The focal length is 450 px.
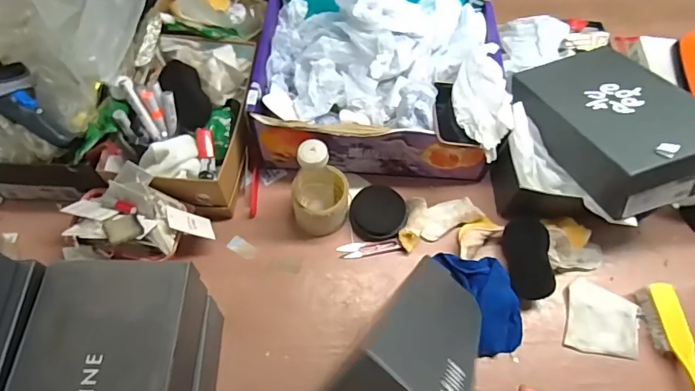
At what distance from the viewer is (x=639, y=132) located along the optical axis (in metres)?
0.621

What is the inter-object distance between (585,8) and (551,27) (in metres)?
0.373

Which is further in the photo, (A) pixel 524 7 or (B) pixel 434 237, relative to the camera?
(A) pixel 524 7

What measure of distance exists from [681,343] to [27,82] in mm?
1034

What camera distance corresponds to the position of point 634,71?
2.373 feet

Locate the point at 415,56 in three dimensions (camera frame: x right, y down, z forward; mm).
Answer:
(116, -238, 764)

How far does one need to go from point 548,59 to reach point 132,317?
2.551ft

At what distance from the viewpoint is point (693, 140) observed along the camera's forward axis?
581mm

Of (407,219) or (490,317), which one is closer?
(490,317)

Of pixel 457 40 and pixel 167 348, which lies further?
pixel 457 40

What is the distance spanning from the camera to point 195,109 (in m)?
0.774

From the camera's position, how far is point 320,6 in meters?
0.817

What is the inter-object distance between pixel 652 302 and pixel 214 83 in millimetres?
770

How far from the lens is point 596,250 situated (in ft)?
2.342

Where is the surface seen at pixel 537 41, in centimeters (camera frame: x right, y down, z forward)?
(34.5, -28.0, 81.6)

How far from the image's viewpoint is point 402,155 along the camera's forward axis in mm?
727

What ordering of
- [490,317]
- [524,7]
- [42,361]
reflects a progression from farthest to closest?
[524,7]
[490,317]
[42,361]

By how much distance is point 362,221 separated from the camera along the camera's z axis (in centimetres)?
74.6

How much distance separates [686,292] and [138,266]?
2.632 feet

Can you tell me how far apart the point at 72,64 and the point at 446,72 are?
56.7 cm

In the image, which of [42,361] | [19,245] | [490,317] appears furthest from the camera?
[19,245]

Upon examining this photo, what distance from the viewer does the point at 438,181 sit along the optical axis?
0.830 meters

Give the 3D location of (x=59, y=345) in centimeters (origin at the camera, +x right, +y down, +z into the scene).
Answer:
(-29.9, 15.5, 46.5)
